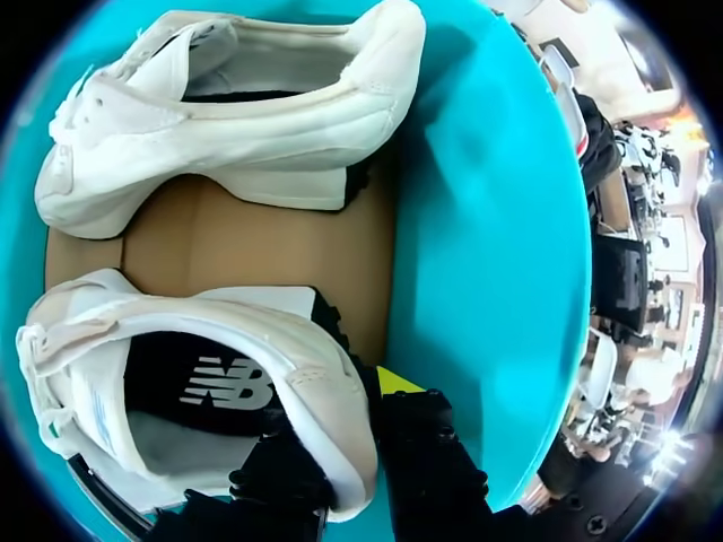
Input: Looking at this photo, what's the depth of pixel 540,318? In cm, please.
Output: 6.2cm
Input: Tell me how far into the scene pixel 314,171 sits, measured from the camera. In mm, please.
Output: 111mm
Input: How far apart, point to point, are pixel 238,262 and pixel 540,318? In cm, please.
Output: 16.0cm
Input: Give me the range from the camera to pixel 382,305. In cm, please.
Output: 17.2cm
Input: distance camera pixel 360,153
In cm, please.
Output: 10.0cm
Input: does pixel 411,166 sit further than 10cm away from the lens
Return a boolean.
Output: True
